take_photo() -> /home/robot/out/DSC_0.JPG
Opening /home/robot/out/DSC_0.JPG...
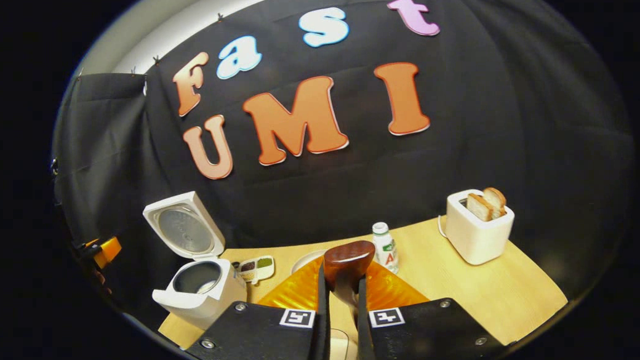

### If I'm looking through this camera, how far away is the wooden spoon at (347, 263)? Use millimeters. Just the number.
102

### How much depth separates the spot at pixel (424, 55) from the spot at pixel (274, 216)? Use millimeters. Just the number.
333

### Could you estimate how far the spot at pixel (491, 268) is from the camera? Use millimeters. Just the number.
310

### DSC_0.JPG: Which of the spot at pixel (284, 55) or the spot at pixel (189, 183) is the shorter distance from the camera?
spot at pixel (284, 55)

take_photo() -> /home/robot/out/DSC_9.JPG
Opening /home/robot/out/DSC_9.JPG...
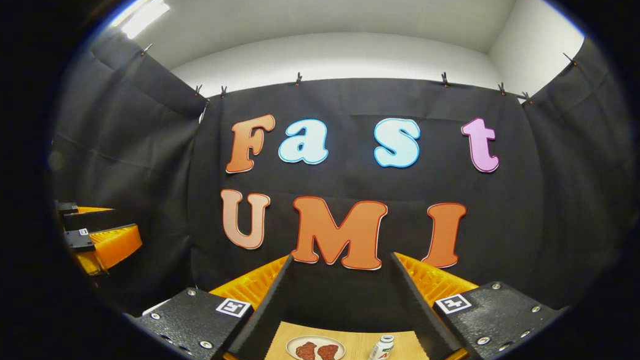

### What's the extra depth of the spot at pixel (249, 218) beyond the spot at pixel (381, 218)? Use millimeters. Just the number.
130

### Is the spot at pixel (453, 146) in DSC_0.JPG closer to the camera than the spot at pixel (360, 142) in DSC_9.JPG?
yep

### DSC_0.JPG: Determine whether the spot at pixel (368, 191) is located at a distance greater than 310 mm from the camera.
yep

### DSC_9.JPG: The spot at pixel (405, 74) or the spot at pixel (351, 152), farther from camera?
spot at pixel (405, 74)

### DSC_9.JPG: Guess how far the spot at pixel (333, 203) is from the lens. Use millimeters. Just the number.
726

